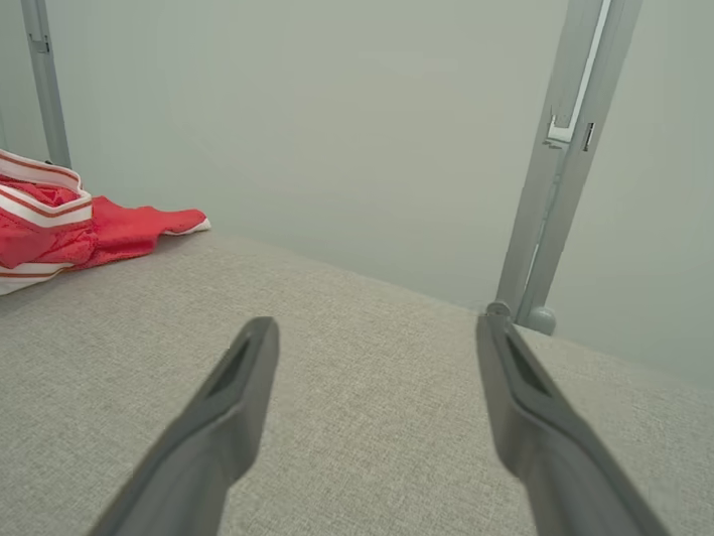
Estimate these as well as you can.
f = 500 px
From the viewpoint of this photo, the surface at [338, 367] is 32.9 cm away.
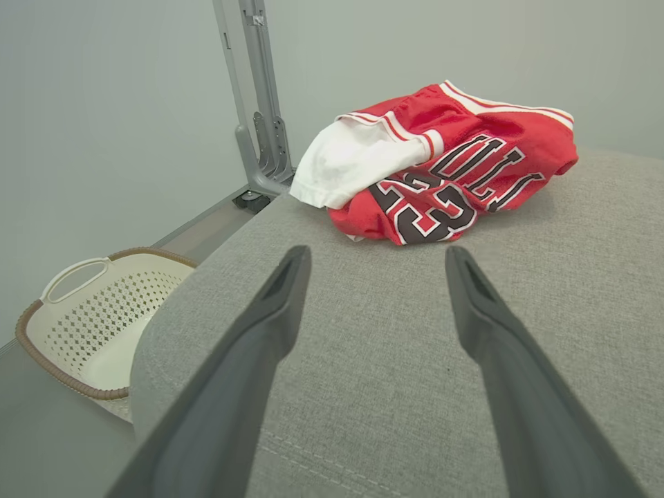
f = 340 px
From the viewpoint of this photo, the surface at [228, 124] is 87.4 cm away.
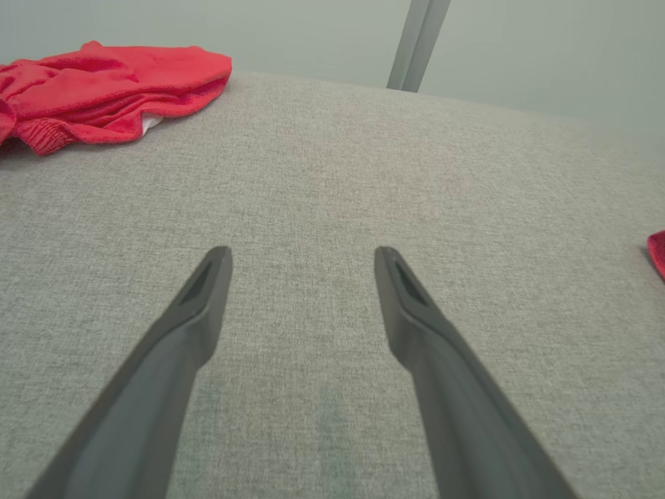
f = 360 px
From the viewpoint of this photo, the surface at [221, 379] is 14.0 cm away.
